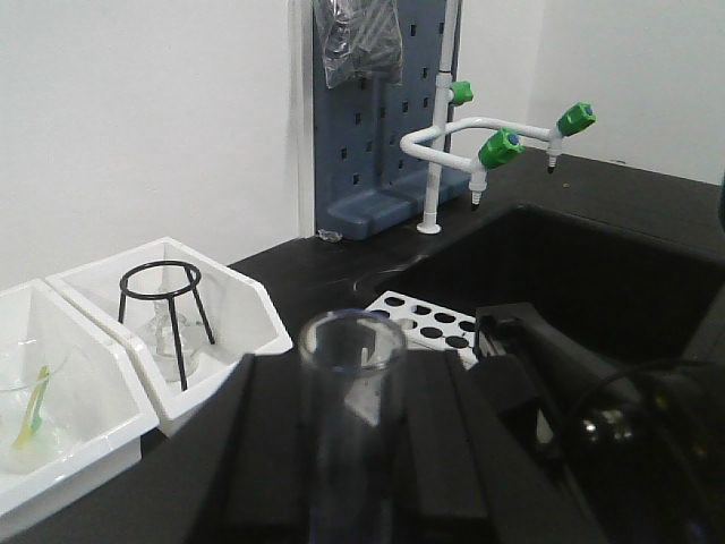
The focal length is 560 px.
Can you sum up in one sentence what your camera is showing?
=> I see a black lab bench with a sink, a white tap fixture with green handles, white bins holding lab items, and a clear tube held up close in a dark gripper.
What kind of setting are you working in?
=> A laboratory bench with a black top
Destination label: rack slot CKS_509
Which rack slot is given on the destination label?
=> CKS_509
Depth-wise, the green-tipped faucet near [500, 150] or the surface at [585, 358]: which comes first?
=> The surface at [585, 358]
How much distance separates the camera from the surface at [62, 290]?
=> 23.4 in
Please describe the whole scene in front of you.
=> A clear tube is held upright close to the camera by dark gripper fingers. Behind it on a black bench are two white bins, one with a black tripod stand inside, and a white rack with round holes. Further back are a dark sink, a white tap fixture with green handles, and a blue pegboard with a plastic bag hanging on it.
